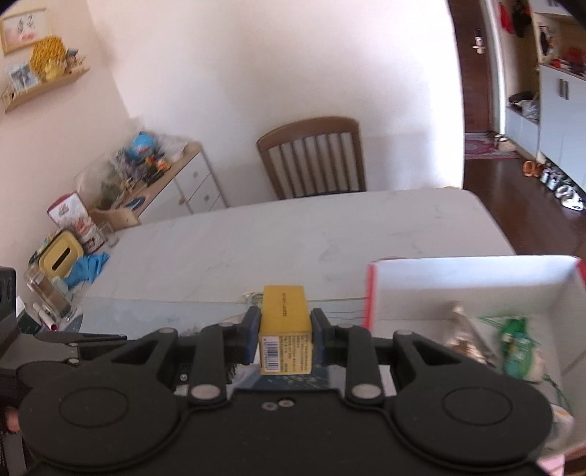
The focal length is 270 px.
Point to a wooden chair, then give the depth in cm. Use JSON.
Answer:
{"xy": [314, 157], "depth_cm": 116.9}

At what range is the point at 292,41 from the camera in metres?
0.875

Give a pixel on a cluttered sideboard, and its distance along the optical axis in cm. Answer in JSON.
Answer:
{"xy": [146, 182], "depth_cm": 105.9}

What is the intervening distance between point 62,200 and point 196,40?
873mm

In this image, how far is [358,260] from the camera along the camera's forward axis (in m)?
0.437

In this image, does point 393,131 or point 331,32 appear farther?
point 393,131

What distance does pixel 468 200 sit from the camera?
46.5cm

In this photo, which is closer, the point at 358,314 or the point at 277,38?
the point at 358,314

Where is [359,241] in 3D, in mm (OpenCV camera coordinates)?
(128, -16, 472)

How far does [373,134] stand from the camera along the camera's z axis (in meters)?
1.106

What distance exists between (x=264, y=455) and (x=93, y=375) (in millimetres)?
49

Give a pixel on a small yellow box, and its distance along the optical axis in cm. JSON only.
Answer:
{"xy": [285, 329], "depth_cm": 12.7}

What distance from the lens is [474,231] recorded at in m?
0.405

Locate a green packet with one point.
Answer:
[515, 344]

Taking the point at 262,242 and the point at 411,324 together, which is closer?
the point at 411,324

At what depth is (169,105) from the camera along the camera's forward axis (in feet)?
3.690

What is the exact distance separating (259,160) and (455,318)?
1196 mm

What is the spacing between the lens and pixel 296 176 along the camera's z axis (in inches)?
48.69

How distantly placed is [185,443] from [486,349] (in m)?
0.319

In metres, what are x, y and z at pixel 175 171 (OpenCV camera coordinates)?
(-0.495, -0.349, 1.092)

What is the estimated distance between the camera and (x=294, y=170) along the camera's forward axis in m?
1.219
